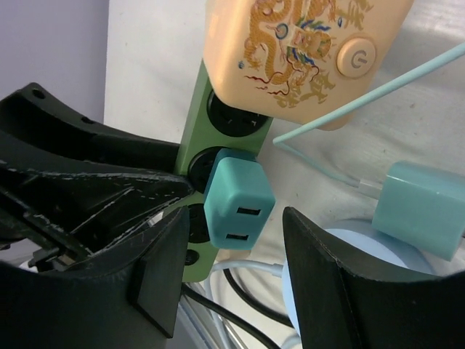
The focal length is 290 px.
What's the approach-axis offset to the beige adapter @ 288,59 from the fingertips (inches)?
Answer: Approx. 0.7 in
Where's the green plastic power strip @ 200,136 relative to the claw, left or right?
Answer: Left
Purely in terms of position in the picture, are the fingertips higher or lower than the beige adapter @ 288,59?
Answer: Lower
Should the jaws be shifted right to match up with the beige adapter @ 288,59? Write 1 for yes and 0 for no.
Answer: 1
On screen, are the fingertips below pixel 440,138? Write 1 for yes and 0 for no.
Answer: 1
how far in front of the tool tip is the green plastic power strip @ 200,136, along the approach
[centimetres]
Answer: Approx. 4.0 cm
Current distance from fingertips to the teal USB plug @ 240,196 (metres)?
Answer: Approx. 0.019 m
